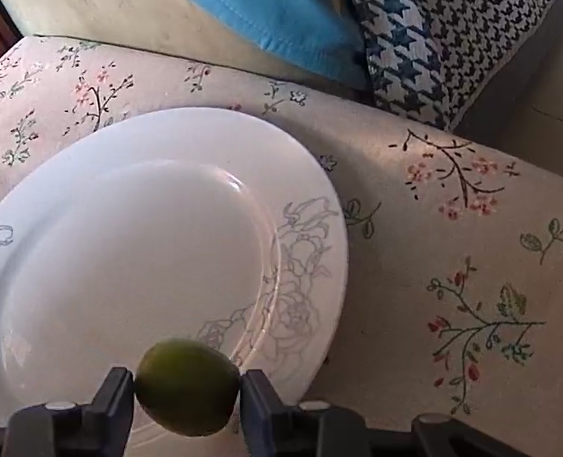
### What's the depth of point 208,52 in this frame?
Somewhere near 12.2 inches.

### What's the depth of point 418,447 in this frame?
3.3 inches or so.

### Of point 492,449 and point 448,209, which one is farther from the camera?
Point 448,209 is further away.

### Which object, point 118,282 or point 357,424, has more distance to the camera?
point 118,282

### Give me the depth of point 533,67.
It's 24.2 inches away.

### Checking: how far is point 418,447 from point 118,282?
I'd say 7.1 inches.

